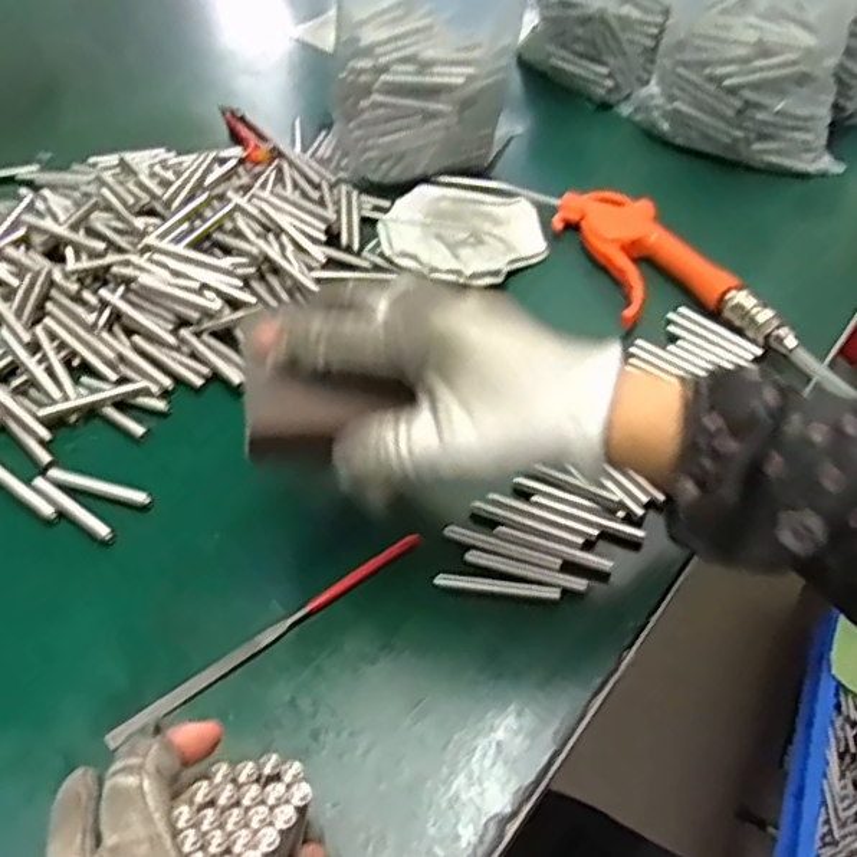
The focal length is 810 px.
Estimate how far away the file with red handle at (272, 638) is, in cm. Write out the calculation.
Endpoints: (107, 746), (421, 537)
Physical size ≈ 17.0 cm
Size in pixels = √((421 - 107)² + (746 - 537)²) = 377 px
Distance from the camera = focal length · physical size / size in pixels = 810 · 17.0 / 377 = 36.5 cm
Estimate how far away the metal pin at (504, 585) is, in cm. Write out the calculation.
Endpoints: (432, 580), (561, 594)
Physical size ≈ 6.0 cm
Size in pixels = √((561 - 432)² + (594 - 580)²) = 130 px
Distance from the camera = focal length · physical size / size in pixels = 810 · 6.0 / 130 = 37.4 cm
